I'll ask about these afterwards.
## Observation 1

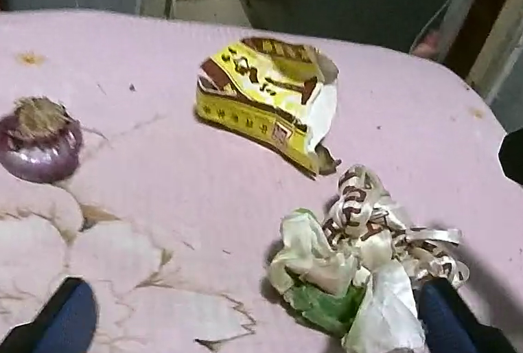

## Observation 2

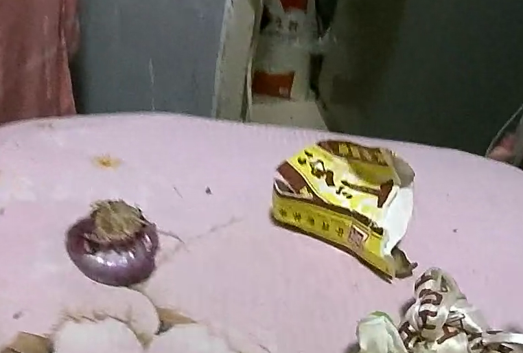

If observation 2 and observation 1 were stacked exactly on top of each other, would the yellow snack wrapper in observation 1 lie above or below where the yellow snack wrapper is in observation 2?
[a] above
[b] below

a

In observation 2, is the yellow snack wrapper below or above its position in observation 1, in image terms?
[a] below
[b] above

a

